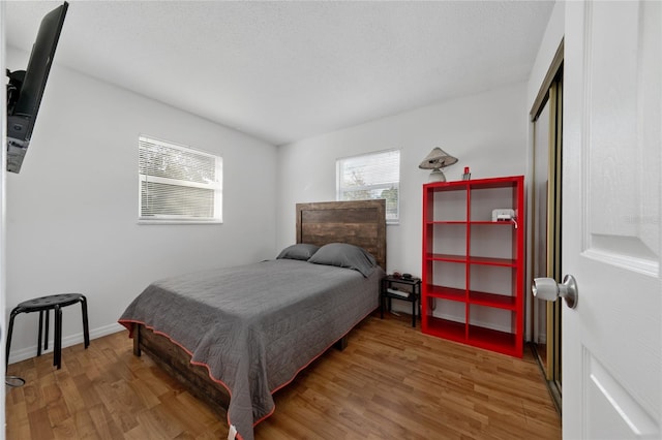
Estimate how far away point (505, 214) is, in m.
2.21
